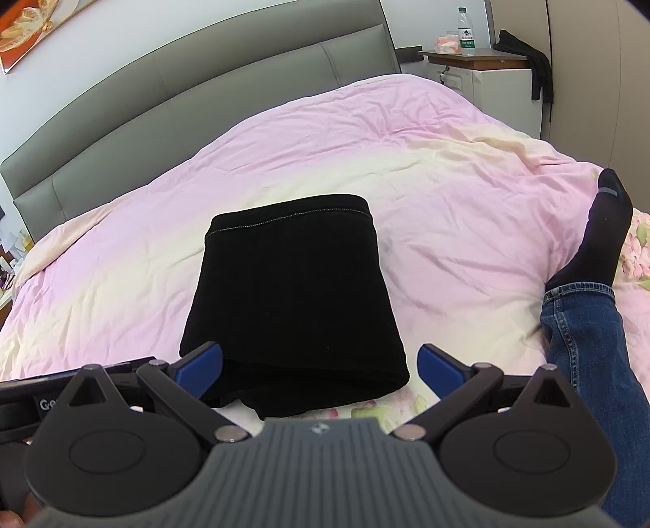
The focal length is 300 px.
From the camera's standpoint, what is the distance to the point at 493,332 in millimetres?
335

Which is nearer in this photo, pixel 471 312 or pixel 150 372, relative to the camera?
pixel 150 372

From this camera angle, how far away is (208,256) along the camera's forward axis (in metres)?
0.391

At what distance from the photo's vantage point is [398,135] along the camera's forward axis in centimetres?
72.1

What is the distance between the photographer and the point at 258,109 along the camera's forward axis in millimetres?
1005

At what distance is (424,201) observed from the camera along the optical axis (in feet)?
1.699

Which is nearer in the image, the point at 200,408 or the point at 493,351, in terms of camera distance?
the point at 200,408

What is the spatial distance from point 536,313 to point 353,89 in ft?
2.666

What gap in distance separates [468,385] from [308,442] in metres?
0.050

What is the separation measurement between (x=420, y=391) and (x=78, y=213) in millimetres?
1401

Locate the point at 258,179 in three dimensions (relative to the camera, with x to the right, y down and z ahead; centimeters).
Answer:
(-15.9, -22.7, 70.2)

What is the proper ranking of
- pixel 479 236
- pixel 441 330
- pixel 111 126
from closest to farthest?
1. pixel 441 330
2. pixel 479 236
3. pixel 111 126

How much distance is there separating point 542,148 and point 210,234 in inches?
26.54

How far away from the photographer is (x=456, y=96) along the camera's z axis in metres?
0.763

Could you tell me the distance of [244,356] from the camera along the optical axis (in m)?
0.299

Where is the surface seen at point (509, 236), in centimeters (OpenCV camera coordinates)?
(29.7, -6.0, 42.3)

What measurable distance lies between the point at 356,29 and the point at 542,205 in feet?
3.466

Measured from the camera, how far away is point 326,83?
1017mm

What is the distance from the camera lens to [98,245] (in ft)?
2.318

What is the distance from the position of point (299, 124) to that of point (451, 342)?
698 mm

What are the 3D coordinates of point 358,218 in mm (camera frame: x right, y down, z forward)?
(46, -74, 402)

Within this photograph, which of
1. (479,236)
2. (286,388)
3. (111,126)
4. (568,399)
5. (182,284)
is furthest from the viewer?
(111,126)

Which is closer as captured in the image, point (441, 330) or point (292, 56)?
point (441, 330)
